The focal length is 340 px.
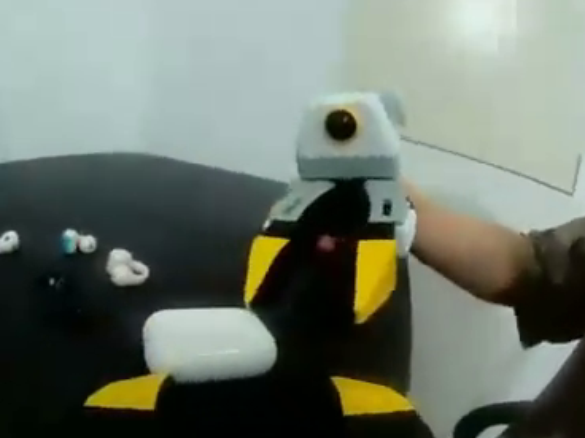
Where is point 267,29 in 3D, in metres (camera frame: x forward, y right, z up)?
(0.661, -0.044, 0.422)

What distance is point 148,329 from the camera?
129mm

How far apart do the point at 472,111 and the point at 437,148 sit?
11.2cm

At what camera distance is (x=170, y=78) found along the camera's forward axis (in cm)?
74.3

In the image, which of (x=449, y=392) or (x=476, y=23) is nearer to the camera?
(x=476, y=23)

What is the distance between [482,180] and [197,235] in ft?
1.926

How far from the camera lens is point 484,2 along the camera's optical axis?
1.698 feet

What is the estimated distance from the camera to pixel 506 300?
0.312 meters

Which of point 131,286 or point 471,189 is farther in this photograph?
point 471,189

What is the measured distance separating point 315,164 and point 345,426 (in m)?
0.191

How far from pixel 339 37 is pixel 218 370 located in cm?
68.9

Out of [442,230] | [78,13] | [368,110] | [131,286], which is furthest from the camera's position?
[78,13]

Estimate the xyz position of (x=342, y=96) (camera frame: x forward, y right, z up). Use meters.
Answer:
(0.226, 0.037, 0.087)

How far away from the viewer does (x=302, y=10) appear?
63.1 cm

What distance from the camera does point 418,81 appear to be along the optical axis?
2.004 ft

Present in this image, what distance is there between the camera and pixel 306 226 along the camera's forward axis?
215mm

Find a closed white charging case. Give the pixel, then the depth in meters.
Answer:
(209,343), 0.119 meters

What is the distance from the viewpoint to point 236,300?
20.5 centimetres
